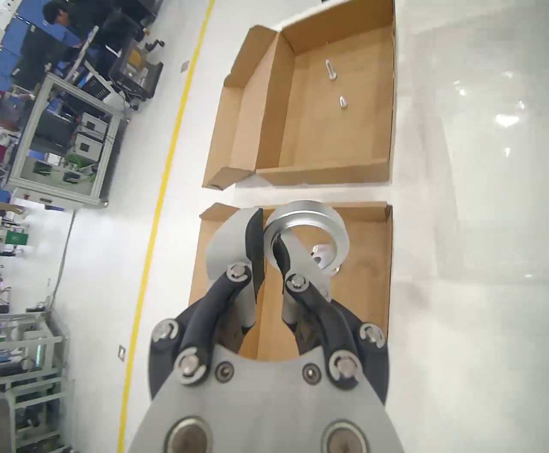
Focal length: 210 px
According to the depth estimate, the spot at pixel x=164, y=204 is 188 centimetres from the camera.
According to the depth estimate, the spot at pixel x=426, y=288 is 26 centimetres from the camera.
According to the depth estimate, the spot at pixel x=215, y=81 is 181 centimetres from the camera.
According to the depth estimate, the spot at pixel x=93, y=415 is 192 centimetres from the camera.
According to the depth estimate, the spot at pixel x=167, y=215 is 182 centimetres from the camera.
